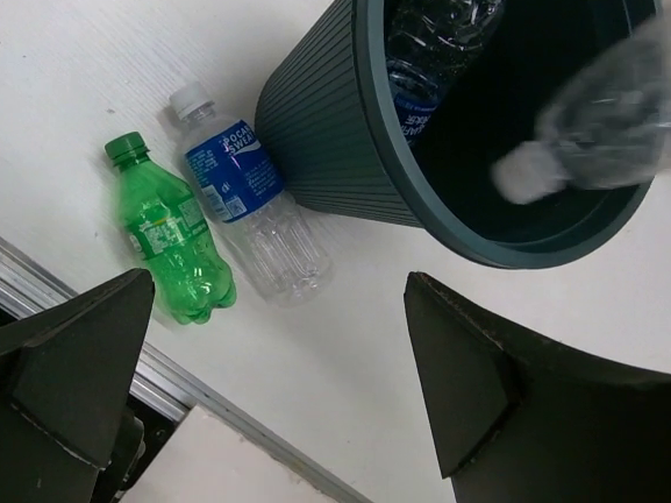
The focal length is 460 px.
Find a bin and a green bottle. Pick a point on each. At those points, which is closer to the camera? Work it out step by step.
Bin: at (326, 119), depth ≈ 28.2 cm
Green bottle: at (159, 215), depth ≈ 35.2 cm
Depths: 28.2 < 35.2
Closer to the camera: bin
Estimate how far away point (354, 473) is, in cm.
49.2
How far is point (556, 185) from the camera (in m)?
0.30
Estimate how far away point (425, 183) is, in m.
0.21
